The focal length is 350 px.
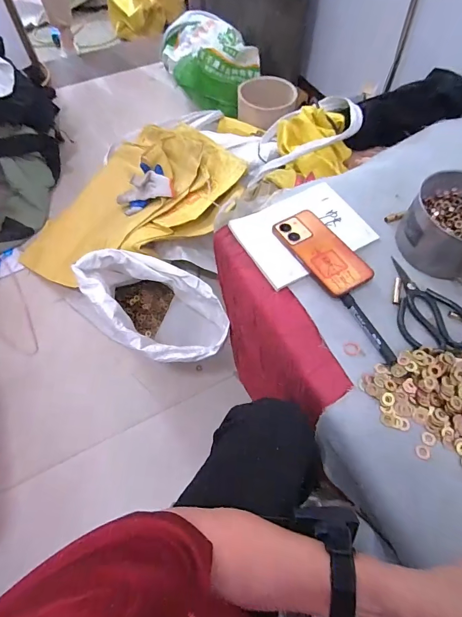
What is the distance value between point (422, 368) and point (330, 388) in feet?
0.407

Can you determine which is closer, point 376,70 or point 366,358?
point 366,358

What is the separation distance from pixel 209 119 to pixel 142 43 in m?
0.900

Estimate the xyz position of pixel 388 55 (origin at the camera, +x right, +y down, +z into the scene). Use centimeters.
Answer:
(49.2, -78.9, 109.9)

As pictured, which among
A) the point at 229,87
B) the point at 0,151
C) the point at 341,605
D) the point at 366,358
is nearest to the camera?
the point at 341,605

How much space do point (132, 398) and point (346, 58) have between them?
128.9 cm

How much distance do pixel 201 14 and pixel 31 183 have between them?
2.900ft

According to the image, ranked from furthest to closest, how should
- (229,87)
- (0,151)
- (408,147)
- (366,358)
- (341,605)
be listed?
(229,87) → (0,151) → (408,147) → (366,358) → (341,605)

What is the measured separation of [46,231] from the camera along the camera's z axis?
1.152m

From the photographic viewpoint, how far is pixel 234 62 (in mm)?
1278

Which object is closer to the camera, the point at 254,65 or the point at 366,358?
the point at 366,358

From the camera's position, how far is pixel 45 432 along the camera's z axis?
0.839 m

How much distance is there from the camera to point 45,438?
32.73 inches

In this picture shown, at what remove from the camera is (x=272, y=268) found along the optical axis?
1.800 feet

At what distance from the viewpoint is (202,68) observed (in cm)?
124.5

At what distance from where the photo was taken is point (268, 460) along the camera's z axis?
41.1 cm

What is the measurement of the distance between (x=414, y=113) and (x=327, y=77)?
55.5 centimetres

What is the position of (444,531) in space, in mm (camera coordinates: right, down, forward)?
(235, 244, 386)

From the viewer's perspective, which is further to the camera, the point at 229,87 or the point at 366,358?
the point at 229,87

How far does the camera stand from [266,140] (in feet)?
3.554

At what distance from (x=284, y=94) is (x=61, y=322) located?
1.060 metres

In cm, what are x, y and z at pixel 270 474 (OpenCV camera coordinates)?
(4.5, 19.0, 40.3)

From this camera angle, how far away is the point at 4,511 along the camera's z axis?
2.460 feet
